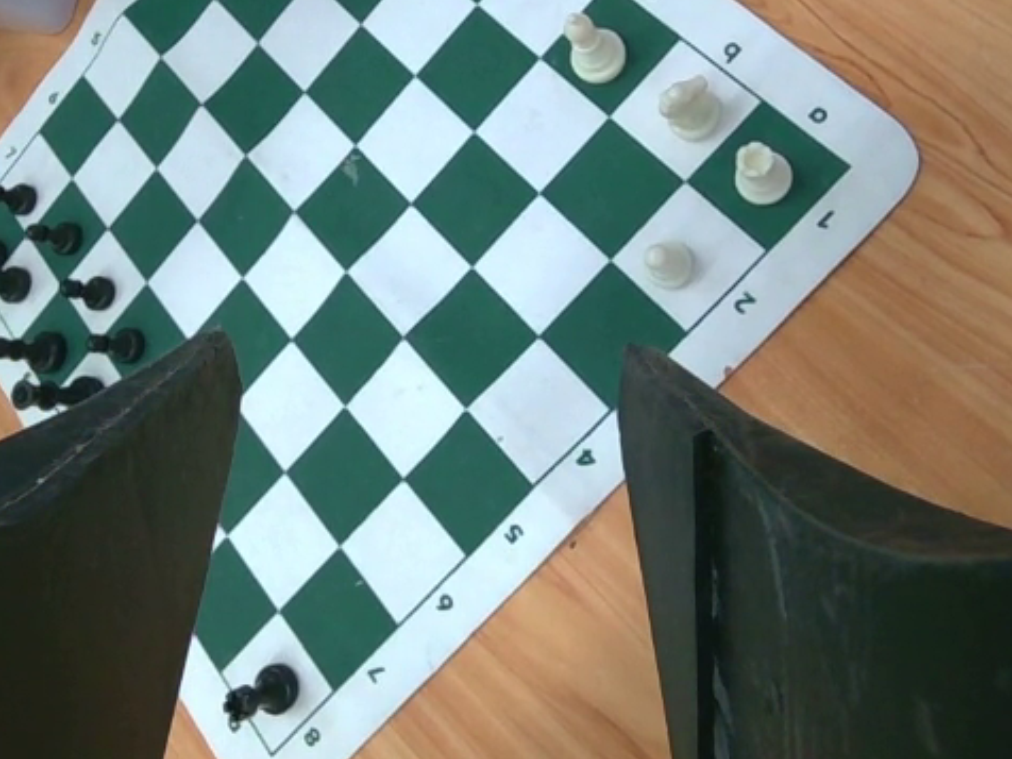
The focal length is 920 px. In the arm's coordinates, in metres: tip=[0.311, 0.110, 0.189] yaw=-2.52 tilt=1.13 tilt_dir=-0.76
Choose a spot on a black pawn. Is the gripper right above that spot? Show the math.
Black pawn: pixel (15, 196)
Where the gripper would land: (642, 407)
Offset right in the image ≈ -0.297 m
Offset up in the image ≈ 0.107 m
Image right, in the arm's axes = (cos(yaw), sin(yaw)) = (cos(-2.52), sin(-2.52)) = (-0.813, -0.582)
Image up, in the arm's axes = (-sin(yaw), cos(yaw)) = (0.582, -0.813)
Move = offset right * image right + offset up * image up = -0.297 * (-0.813, -0.582) + 0.107 * (0.582, -0.813) = (0.304, 0.086) m
Target = tip + move = (0.311, 0.110) + (0.304, 0.086) = (0.615, 0.196) m
Distance to move = sqrt(0.304^2 + 0.086^2) = 0.316 m
Lined up (within 0.02 m)? 0.316 >= 0.02, so no
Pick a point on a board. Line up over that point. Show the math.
Board: pixel (341, 169)
Where the gripper would land: (642, 407)
Offset right in the image ≈ -0.118 m
Offset up in the image ≈ 0.098 m
Image right, in the arm's axes = (cos(yaw), sin(yaw)) = (cos(-2.52), sin(-2.52)) = (-0.813, -0.582)
Image up, in the arm's axes = (-sin(yaw), cos(yaw)) = (0.582, -0.813)
Move = offset right * image right + offset up * image up = -0.118 * (-0.813, -0.582) + 0.098 * (0.582, -0.813) = (0.153, -0.011) m
Target = tip + move = (0.311, 0.110) + (0.153, -0.011) = (0.464, 0.099) m
Distance to move = sqrt(0.153^2 + (-0.011)^2) = 0.153 m
Lined up before moving (within 0.02 m)? 0.153 >= 0.02, so no
